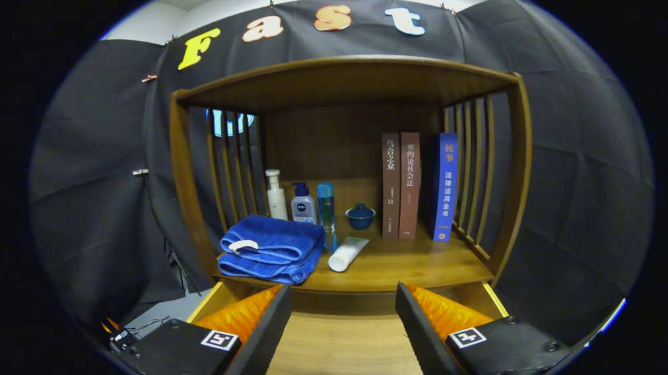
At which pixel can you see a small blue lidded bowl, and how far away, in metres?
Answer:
[360, 215], 0.517 meters
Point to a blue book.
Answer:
[447, 186]
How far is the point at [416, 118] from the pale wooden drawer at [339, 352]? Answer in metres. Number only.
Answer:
0.674
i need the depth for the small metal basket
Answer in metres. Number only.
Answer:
No small metal basket in view.
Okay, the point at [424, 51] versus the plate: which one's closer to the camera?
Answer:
Not in frame.
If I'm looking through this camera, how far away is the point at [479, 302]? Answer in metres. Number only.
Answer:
0.263
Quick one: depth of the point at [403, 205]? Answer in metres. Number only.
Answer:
0.453
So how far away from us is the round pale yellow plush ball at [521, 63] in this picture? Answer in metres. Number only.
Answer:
Round pale yellow plush ball not visible.
